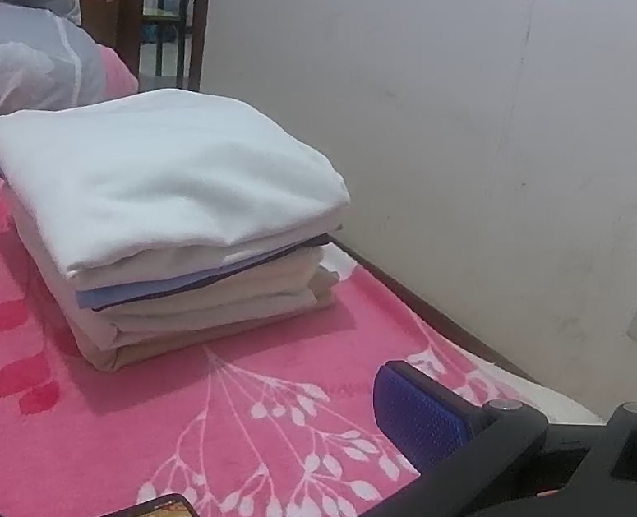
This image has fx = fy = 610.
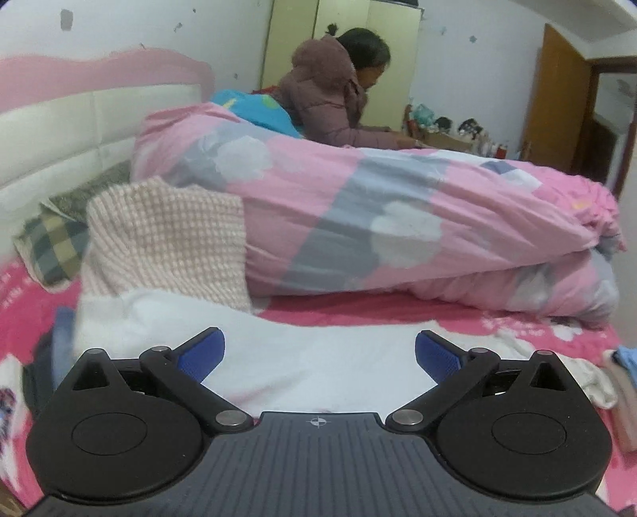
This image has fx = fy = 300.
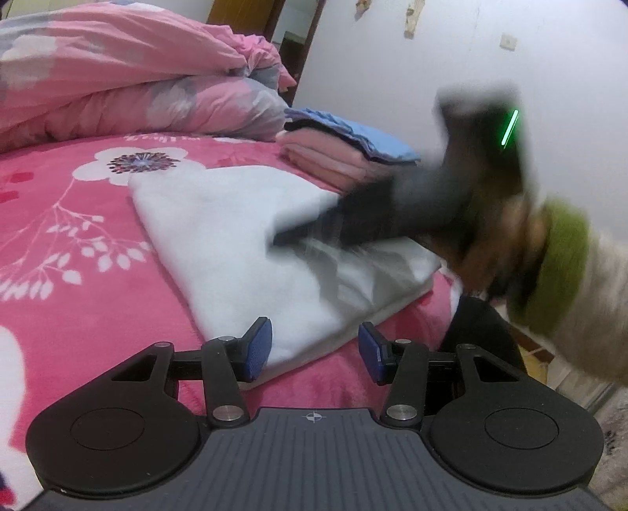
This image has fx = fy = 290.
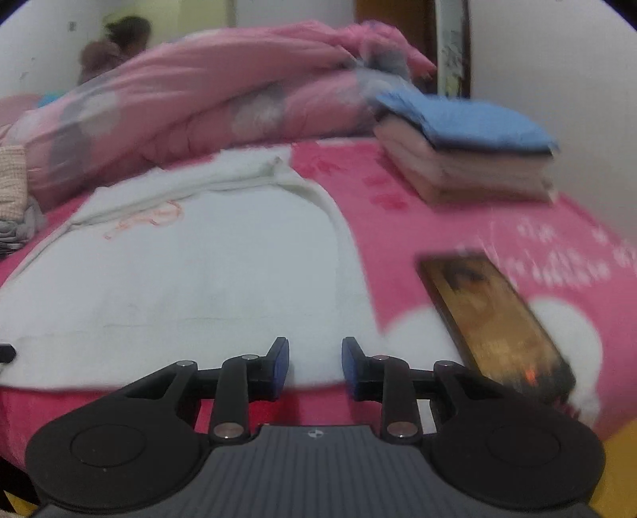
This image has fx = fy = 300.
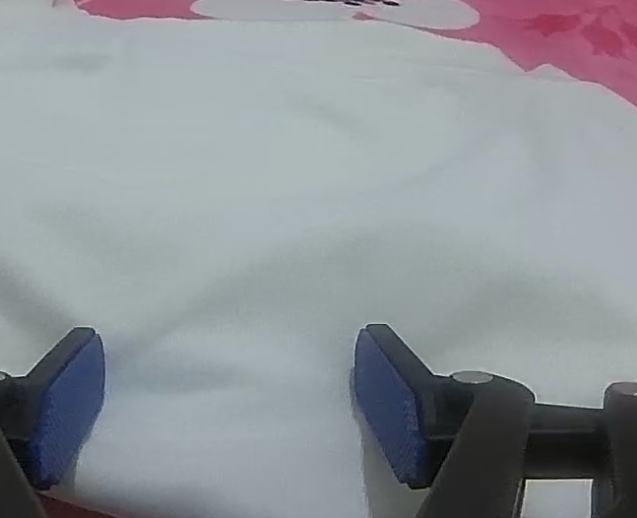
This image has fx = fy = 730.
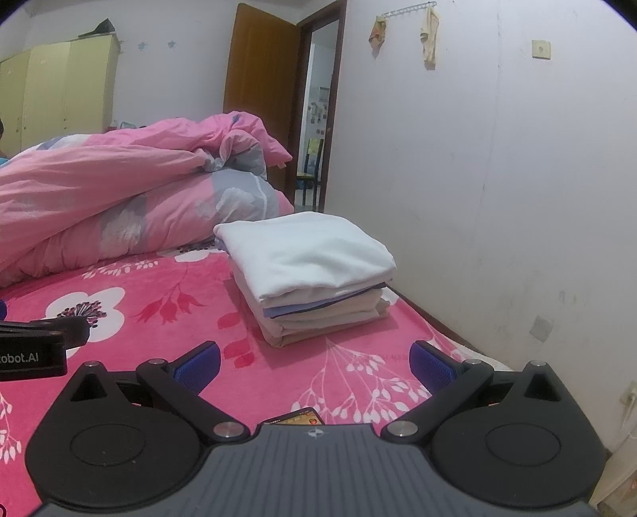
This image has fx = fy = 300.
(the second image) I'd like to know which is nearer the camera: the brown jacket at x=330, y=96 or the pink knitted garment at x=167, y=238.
the pink knitted garment
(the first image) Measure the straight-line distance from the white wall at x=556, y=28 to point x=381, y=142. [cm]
59.7 centimetres
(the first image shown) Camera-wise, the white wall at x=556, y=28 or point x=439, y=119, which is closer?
the white wall at x=556, y=28
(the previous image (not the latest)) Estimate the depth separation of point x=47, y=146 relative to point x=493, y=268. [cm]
3.8 centimetres
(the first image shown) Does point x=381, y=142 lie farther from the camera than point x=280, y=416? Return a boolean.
true
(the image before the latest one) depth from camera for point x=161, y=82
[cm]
26.7 centimetres
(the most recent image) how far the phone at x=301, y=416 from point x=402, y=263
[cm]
142.4 centimetres
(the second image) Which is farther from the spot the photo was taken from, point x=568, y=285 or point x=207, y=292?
point x=568, y=285
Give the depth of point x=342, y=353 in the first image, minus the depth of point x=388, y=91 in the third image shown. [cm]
-97.8 centimetres
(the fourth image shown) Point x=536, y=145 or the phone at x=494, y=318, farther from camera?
point x=536, y=145
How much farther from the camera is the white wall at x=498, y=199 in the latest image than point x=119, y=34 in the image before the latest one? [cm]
72.8 centimetres
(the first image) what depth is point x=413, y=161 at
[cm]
153.4 centimetres
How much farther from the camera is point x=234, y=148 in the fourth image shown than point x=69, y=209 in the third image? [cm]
42.5 centimetres
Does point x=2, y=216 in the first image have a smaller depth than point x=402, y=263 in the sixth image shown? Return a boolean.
true
